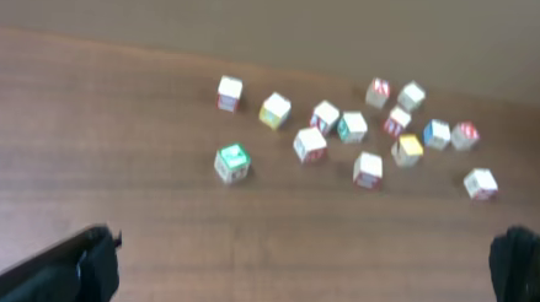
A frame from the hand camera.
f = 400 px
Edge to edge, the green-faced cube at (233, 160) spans 4.3 cm.
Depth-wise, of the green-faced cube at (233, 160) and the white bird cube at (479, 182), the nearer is the green-faced cube.
